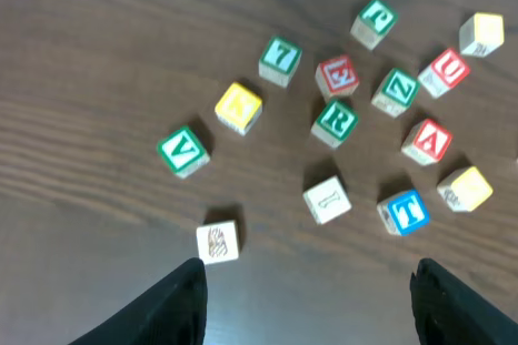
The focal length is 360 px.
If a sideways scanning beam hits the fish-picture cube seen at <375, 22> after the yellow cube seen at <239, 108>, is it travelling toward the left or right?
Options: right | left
right

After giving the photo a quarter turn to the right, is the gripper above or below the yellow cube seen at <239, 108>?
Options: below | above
below

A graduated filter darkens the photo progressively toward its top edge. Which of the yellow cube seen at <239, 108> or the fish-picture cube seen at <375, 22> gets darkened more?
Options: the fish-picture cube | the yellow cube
the fish-picture cube

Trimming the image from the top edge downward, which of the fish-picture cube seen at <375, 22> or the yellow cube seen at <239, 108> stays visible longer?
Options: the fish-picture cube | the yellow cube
the yellow cube

